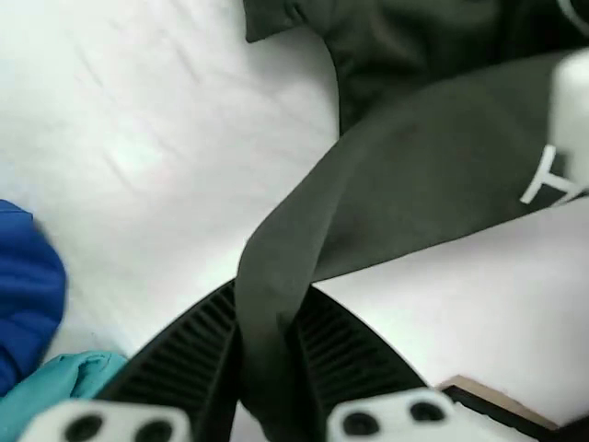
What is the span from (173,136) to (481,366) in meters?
0.185

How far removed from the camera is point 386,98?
0.171 m

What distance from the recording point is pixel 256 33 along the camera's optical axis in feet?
0.565

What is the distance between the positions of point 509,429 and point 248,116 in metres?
0.198

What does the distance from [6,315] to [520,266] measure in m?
0.246

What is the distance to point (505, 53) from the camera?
163 mm

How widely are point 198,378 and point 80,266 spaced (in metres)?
0.150

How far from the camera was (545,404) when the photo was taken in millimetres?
210

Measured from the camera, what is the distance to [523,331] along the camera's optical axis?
0.200 metres

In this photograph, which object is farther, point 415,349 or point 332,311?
point 415,349

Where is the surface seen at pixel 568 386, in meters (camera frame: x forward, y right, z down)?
(0.206, 0.136, 0.082)

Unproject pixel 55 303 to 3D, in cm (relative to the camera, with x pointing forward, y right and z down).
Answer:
(20.8, -11.8, 4.1)

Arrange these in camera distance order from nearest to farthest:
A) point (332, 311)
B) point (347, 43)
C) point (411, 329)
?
point (332, 311) < point (347, 43) < point (411, 329)

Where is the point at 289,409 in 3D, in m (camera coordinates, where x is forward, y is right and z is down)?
(0.104, -0.001, 0.047)

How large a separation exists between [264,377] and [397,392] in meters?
0.037

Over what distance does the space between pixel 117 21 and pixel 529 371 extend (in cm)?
25.0

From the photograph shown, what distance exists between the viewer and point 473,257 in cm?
19.3

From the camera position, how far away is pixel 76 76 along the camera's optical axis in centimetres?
18.4

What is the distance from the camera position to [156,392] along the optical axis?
3.23 inches

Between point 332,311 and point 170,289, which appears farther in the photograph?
point 170,289

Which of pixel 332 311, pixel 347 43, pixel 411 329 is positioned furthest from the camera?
pixel 411 329

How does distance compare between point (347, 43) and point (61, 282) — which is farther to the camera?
point (61, 282)

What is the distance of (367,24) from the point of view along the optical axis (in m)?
0.163
